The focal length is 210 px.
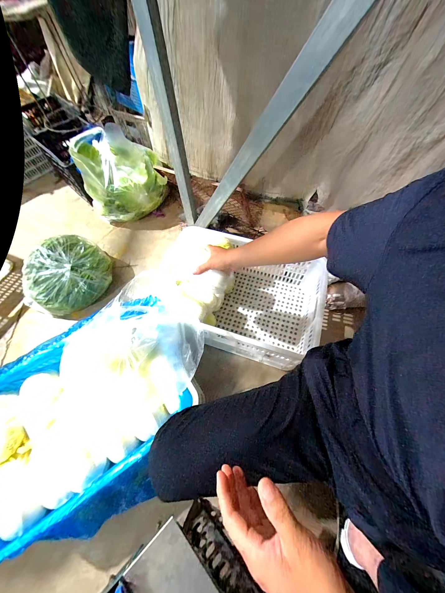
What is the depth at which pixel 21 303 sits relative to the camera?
3.201 ft

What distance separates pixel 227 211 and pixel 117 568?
1362 mm

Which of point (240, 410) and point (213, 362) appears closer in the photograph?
point (240, 410)

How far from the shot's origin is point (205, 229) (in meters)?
0.868

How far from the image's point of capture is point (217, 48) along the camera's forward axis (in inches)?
27.74

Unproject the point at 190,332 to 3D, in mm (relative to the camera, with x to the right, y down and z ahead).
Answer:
(-91, 103, 601)

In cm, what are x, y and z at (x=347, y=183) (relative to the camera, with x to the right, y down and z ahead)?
(42.2, -38.1, 71.5)

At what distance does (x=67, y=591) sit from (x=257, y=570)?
79.1cm

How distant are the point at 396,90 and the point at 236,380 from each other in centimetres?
96.1

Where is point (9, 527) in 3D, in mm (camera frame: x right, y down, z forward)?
(-512, 556, 511)

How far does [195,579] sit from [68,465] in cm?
44.6

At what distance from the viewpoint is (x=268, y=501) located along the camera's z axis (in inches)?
8.60

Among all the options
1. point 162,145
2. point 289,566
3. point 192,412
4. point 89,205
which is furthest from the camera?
point 89,205

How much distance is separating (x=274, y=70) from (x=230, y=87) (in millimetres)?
156

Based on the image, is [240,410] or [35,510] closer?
[240,410]

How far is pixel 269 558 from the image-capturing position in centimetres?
20.9

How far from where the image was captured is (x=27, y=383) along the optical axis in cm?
67.1

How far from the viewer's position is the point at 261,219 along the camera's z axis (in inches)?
44.23

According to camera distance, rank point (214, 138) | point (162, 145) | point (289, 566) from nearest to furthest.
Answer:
point (289, 566) → point (214, 138) → point (162, 145)

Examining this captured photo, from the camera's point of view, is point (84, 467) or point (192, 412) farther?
point (84, 467)

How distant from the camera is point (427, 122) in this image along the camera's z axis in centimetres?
52.2

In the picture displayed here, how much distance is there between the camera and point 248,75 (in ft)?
2.135

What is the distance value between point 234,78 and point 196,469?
3.637 ft
